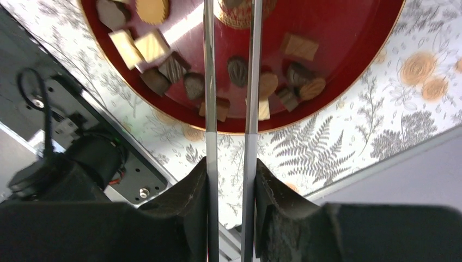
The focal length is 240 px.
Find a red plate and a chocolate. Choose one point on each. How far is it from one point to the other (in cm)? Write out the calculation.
Red plate: at (350, 24), depth: about 25.0 cm
Chocolate: at (238, 67), depth: about 25.3 cm
Gap in the image plane: about 12.8 cm
Depth gap = 25.3 - 25.0 = 0.3 cm
Distance = sqrt(gap in the image plane^2 + depth gap^2) = sqrt(12.8^2 + 0.3^2) = 12.8 cm
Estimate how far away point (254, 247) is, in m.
0.11
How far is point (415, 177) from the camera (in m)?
0.36
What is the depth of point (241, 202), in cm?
37.9
